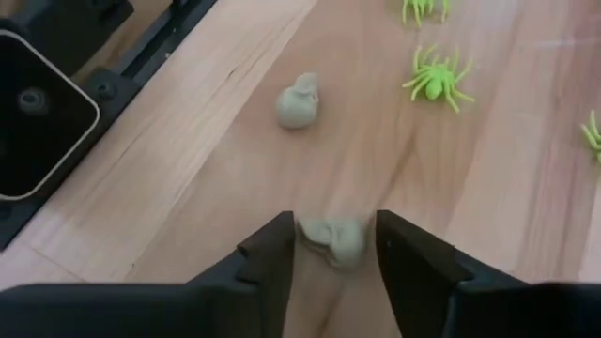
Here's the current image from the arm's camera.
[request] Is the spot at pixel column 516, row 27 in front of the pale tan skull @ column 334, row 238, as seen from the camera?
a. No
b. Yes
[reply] a. No
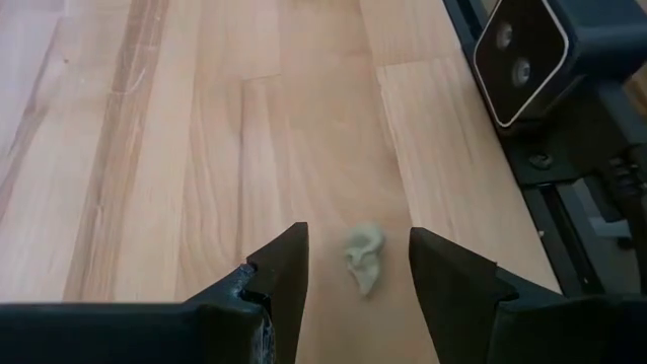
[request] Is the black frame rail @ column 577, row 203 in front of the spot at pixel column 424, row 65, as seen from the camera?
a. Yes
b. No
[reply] a. Yes
